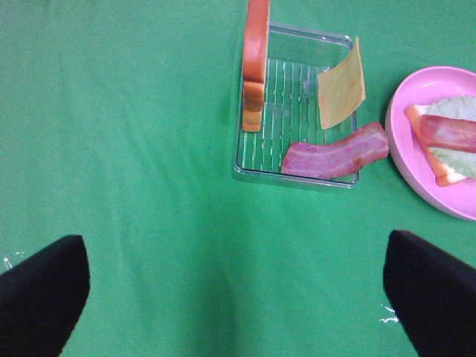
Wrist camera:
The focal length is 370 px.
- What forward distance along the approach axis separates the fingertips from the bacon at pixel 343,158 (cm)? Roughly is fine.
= 28
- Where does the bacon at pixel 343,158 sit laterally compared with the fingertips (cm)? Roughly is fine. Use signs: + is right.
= +12
